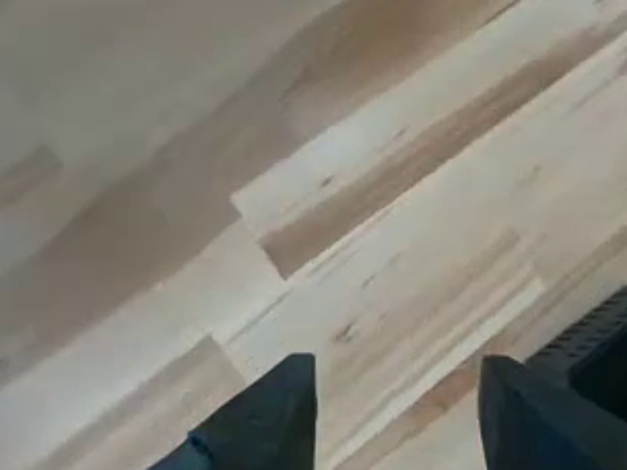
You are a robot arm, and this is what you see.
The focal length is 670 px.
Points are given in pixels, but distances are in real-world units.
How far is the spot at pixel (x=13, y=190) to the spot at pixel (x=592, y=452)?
About 9.5 inches.
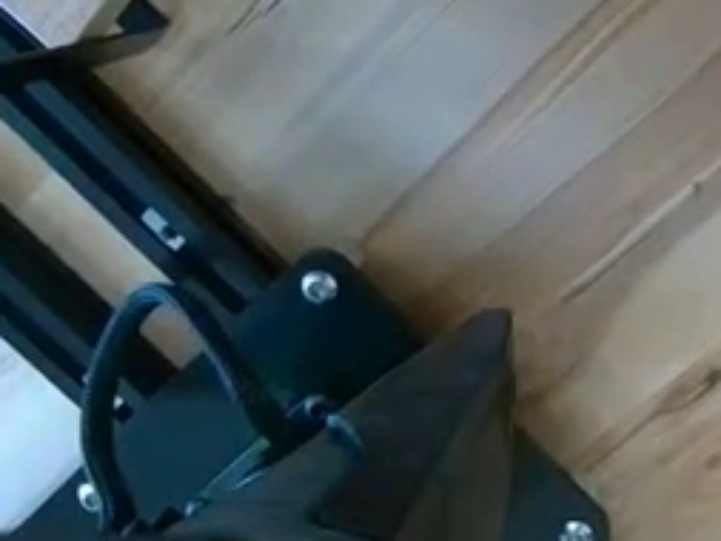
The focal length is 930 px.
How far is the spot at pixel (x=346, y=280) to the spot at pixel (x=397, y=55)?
About 2.5 inches.
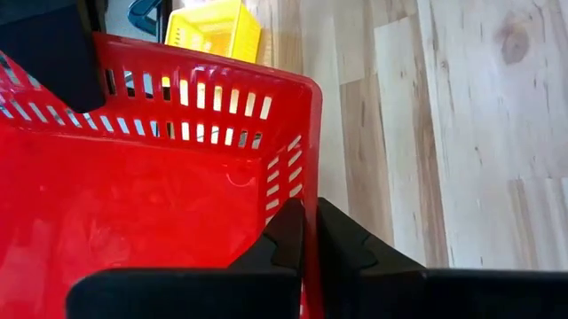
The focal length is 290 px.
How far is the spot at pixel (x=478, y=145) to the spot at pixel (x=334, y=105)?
About 5.6 inches.
